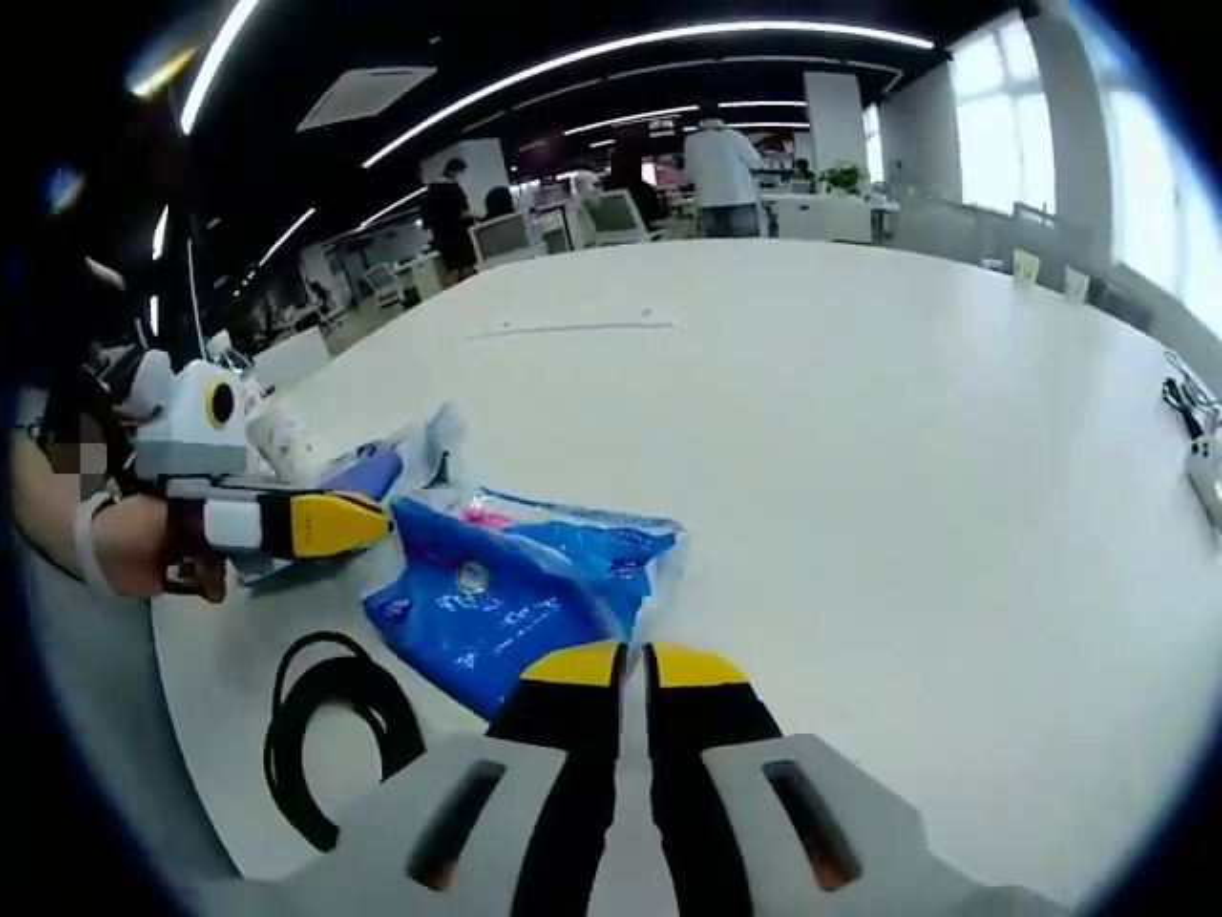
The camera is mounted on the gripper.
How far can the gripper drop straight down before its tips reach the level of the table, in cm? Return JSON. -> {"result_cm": 2.4}
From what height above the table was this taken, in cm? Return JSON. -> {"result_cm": 14.8}
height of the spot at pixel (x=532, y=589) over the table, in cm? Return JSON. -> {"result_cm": 2.0}
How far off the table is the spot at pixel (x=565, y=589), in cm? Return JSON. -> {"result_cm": 2.4}
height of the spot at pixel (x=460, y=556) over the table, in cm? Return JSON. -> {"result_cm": 2.5}
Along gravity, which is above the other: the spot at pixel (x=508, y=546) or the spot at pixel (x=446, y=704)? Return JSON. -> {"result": "spot at pixel (x=508, y=546)"}
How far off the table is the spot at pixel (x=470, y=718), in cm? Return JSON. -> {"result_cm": 0.0}
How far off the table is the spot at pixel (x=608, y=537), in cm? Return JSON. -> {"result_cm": 1.8}
